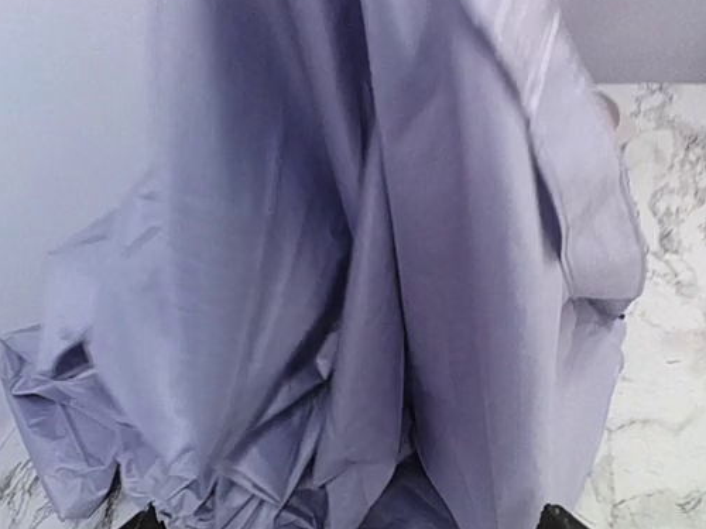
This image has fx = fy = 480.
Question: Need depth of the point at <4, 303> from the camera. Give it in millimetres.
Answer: 447 millimetres

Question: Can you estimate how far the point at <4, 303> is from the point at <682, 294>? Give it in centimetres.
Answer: 64.0 centimetres

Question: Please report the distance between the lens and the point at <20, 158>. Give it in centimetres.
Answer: 45.4 centimetres

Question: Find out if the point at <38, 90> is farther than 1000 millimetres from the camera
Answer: No

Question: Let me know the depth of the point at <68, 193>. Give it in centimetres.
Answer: 50.6 centimetres

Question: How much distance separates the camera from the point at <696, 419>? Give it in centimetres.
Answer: 19.1 centimetres

